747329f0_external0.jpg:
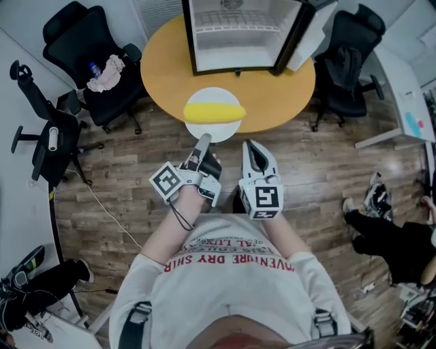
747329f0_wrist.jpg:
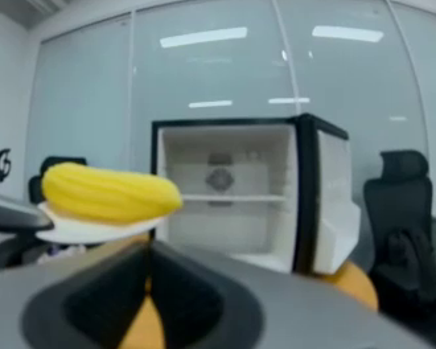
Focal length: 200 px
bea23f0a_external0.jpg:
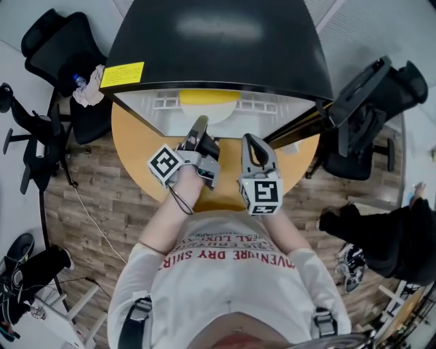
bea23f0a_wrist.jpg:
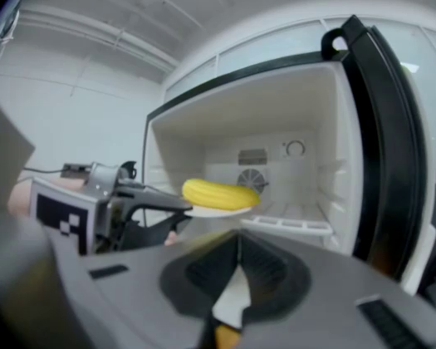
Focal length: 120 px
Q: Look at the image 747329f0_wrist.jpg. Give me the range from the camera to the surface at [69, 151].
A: 1174mm.
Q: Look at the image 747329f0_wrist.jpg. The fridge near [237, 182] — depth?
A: 721mm.
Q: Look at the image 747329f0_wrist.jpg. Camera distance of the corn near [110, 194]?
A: 161mm.
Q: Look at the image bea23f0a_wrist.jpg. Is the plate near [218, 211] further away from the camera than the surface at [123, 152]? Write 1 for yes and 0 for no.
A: 0
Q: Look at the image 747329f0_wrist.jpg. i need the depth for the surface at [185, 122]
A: 506mm.
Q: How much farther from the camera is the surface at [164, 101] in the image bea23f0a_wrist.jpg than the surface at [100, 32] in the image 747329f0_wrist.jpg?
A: 564mm.
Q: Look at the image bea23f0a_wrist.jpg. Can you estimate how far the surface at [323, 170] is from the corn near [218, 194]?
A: 188mm.
